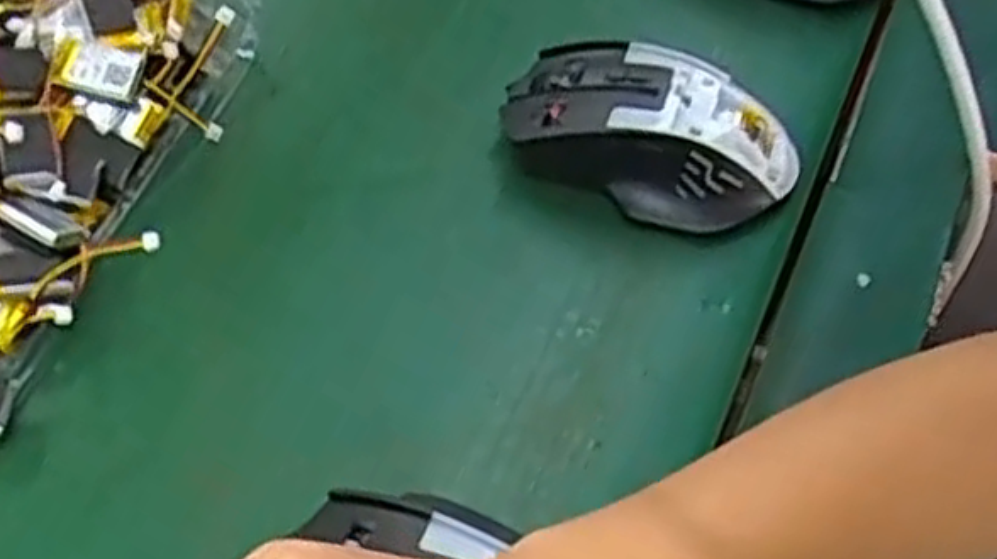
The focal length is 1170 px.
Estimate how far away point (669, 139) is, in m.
0.431
